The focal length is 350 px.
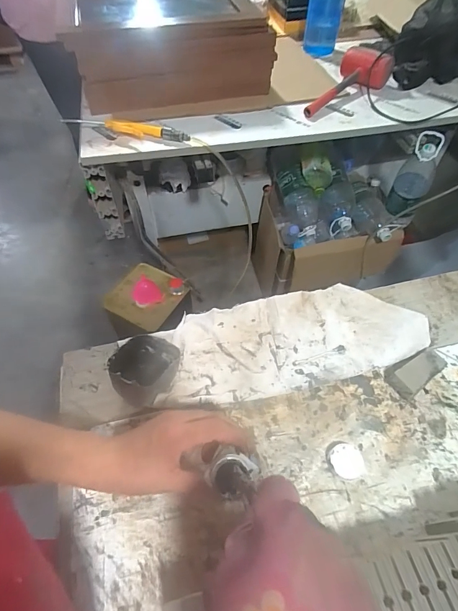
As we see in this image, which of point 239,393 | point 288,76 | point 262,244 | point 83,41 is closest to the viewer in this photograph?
point 239,393

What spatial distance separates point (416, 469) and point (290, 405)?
0.146 meters

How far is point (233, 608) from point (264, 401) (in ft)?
0.865

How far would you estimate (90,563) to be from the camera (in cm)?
32.4

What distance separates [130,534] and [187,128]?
847 mm

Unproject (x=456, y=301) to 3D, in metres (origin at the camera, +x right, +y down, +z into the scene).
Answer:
(0.337, -0.006, 0.516)

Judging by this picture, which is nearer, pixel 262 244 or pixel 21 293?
pixel 262 244

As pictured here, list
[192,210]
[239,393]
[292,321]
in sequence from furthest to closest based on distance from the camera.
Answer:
[192,210], [292,321], [239,393]

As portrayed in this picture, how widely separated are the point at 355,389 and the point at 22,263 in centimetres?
197.8

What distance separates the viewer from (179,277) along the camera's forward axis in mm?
1255

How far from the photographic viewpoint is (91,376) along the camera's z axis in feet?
1.442

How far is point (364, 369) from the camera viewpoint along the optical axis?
17.16 inches

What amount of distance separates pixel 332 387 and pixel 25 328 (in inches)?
63.21

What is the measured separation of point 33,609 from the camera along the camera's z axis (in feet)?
0.661

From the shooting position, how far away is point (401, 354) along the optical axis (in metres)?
0.440

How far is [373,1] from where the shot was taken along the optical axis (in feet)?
3.798

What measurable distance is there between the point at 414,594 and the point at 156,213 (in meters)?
1.283

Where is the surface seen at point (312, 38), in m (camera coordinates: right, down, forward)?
(0.260, -0.831, 1.084)

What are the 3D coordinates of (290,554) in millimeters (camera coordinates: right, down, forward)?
(28, 114, 160)

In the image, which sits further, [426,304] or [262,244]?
[262,244]

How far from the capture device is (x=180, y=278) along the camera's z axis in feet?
4.126

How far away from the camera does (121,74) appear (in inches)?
33.38

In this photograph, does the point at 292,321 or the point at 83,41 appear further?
the point at 83,41
